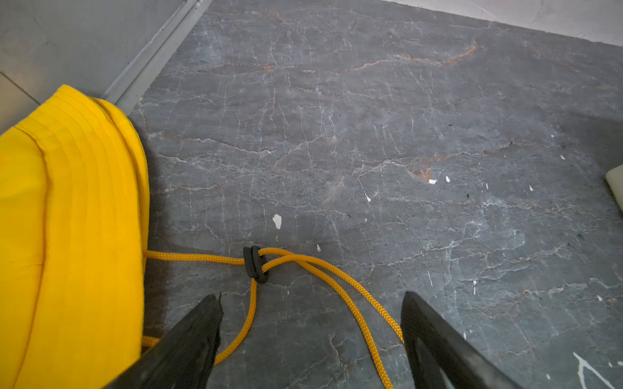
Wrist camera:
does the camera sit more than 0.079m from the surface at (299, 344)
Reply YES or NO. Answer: YES
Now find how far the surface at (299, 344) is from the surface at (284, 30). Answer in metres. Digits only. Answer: 0.294
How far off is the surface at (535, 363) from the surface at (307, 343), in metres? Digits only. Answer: 0.136
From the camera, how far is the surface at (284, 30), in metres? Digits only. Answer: 0.260
